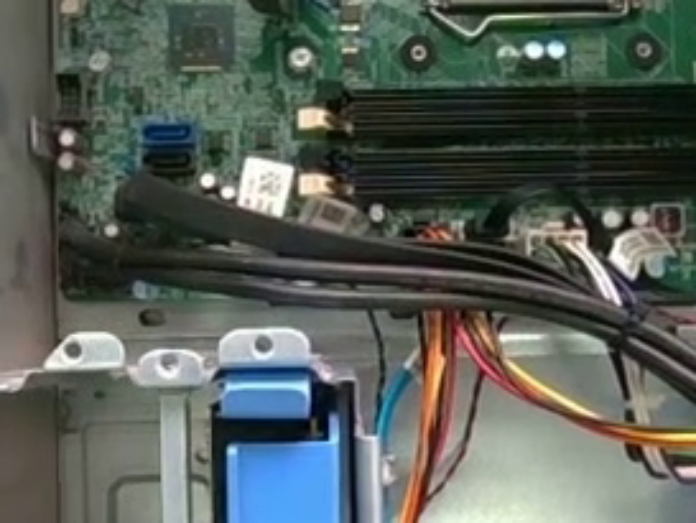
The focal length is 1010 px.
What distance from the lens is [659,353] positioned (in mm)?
268

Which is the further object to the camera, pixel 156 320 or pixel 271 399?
pixel 156 320

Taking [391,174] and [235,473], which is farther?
[391,174]

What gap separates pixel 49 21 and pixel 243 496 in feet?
0.682

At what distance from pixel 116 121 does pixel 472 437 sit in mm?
161

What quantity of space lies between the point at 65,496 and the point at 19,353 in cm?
7.4

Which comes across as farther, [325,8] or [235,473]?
[325,8]

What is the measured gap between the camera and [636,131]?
333 millimetres

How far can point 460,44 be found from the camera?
13.36 inches

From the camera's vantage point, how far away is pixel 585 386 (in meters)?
0.348

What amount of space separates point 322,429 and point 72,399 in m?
0.170

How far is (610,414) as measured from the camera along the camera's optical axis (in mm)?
348

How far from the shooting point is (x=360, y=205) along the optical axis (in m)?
0.328

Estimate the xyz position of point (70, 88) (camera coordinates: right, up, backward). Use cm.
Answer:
(-9.1, 5.6, -33.2)

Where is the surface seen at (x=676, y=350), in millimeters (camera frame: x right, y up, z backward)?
(87, -24, -266)

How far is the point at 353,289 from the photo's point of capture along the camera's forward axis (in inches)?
10.40

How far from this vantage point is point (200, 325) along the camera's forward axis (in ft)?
1.109

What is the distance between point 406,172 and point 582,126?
6.0 cm

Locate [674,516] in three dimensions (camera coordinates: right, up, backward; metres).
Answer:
(0.113, -0.089, -0.345)

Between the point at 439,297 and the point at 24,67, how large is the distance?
14.2cm

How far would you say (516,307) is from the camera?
27.2cm
